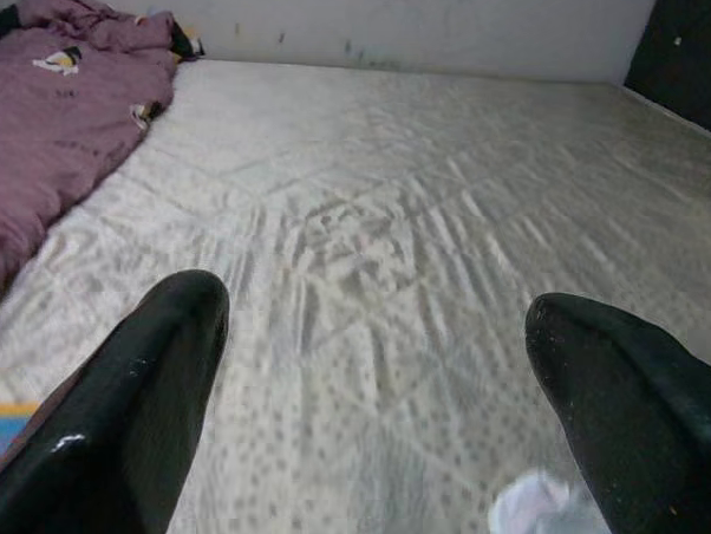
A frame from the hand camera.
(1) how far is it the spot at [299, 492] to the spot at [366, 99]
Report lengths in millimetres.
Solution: Approx. 952mm.
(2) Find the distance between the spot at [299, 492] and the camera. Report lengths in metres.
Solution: Approx. 0.351m.
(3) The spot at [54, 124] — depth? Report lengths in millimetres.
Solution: Approx. 799mm.
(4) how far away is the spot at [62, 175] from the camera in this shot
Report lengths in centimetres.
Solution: Approx. 67.0cm.
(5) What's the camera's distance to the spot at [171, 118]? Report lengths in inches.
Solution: Approx. 36.5in.
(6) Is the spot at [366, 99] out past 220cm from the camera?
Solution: No.
